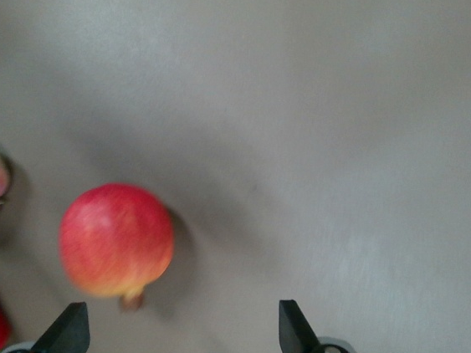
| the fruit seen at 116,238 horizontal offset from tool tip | 1.7 in to the left. |
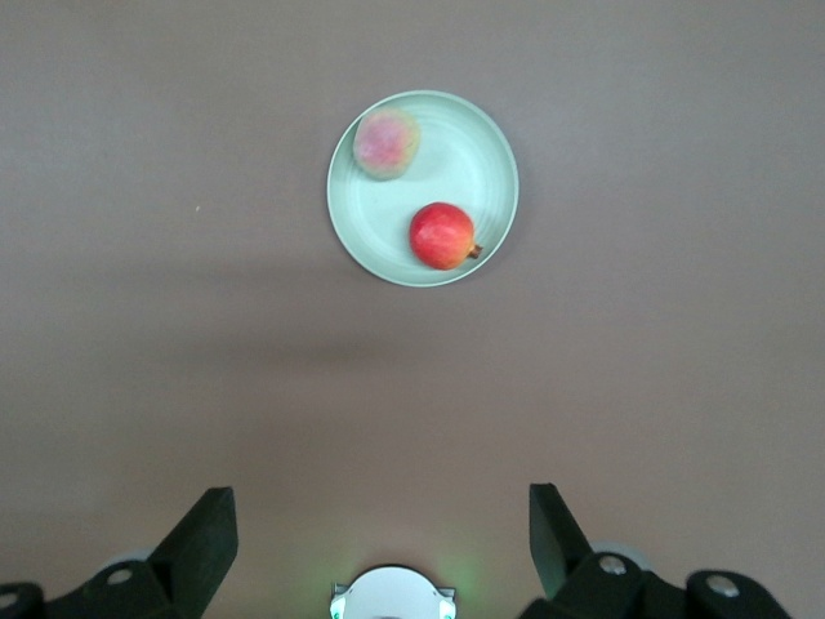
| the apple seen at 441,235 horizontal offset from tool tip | 1.7 in to the right. |
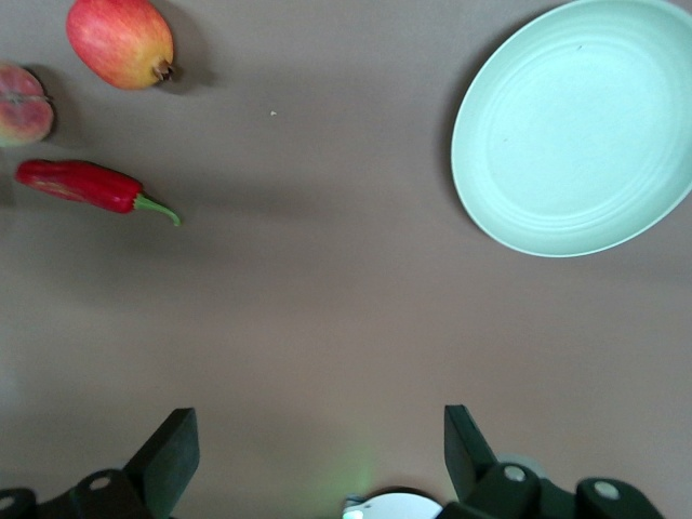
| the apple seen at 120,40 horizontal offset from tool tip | 6.7 in to the left. |
